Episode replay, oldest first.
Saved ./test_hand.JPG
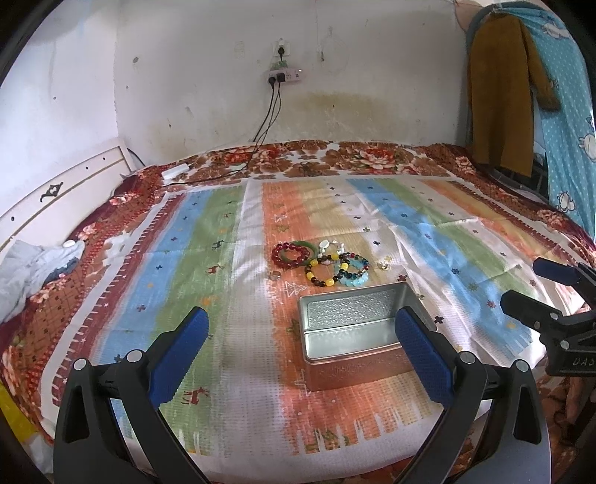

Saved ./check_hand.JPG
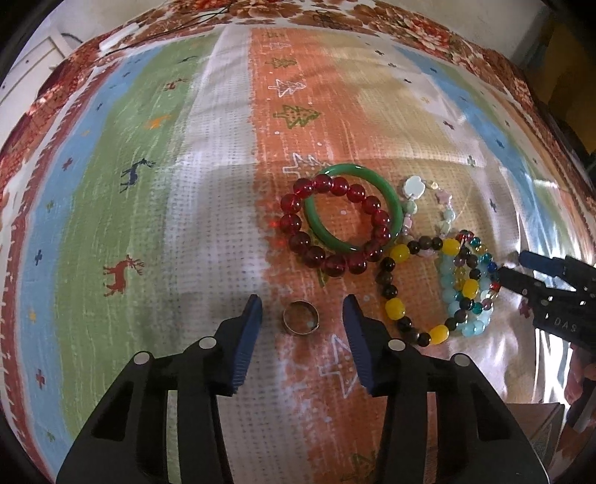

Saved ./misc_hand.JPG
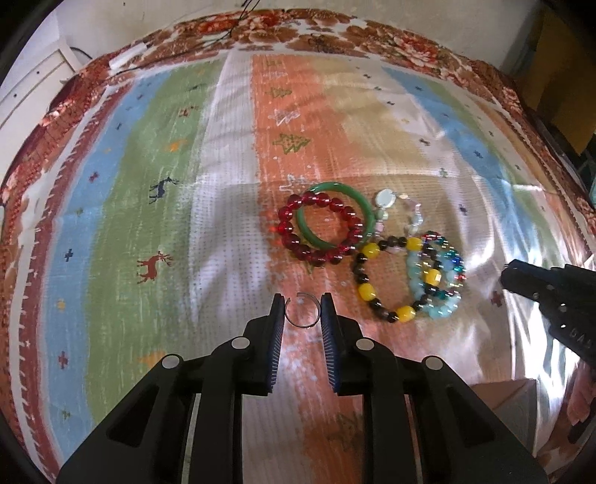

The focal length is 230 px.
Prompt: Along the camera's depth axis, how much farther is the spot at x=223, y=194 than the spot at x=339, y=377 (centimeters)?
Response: Around 14.0 cm deeper.

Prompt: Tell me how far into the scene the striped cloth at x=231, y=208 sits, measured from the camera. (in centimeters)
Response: Looks like 19.7 cm.

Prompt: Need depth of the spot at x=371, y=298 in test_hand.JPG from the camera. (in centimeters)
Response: Around 27.4 cm.

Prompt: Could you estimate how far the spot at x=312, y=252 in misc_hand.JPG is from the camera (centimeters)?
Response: The depth is 18.6 cm.

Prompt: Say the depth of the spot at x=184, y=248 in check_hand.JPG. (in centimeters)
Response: Maybe 12.8 cm.

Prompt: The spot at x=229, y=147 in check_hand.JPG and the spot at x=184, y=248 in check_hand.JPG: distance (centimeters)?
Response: I'd say 9.0 cm.

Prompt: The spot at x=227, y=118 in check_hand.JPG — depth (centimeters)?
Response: Estimated at 17.9 cm.

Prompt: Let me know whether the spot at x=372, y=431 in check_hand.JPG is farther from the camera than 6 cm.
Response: yep

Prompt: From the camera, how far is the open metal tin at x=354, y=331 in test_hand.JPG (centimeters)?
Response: It's about 28.4 cm away.

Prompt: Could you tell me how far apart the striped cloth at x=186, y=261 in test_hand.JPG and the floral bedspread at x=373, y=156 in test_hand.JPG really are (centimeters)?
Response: Approximately 94.1 cm.

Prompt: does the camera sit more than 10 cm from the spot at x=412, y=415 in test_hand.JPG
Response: yep

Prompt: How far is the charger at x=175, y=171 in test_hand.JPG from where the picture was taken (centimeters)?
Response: The depth is 94.4 cm.

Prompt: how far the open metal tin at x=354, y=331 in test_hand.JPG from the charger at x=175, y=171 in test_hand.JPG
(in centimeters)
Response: Roughly 105.9 cm in a straight line.

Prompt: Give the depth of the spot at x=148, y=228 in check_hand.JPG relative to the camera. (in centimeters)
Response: Somewhere near 12.9 cm.

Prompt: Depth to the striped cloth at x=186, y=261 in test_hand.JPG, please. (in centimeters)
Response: Estimated at 42.8 cm.

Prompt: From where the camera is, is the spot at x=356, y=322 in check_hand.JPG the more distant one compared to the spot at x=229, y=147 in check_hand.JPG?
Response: nope

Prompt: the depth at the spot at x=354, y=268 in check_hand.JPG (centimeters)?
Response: It's 13.1 cm away.

